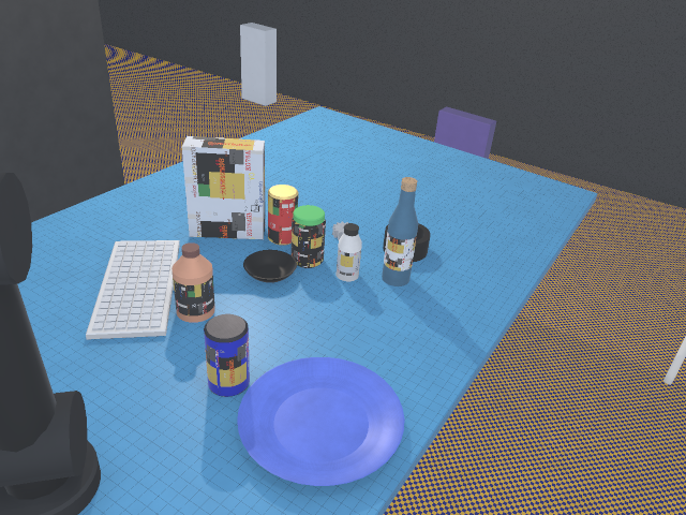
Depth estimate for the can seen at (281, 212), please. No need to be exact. 130 cm
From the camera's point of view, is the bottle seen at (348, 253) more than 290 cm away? No
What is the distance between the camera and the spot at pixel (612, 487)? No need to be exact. 167 cm
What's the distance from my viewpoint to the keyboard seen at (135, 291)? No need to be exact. 115 cm
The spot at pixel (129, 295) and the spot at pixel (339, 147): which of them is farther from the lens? The spot at pixel (339, 147)
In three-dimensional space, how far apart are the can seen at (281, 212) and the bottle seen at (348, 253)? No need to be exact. 19 cm
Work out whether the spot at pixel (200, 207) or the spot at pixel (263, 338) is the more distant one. The spot at pixel (200, 207)
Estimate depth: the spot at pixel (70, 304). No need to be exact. 113 cm
